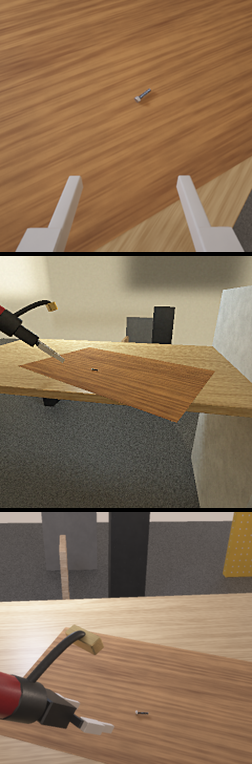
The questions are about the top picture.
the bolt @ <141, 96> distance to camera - 23.2 centimetres.
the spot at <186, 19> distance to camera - 29.0 centimetres.
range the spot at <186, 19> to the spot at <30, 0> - 26.3 centimetres.
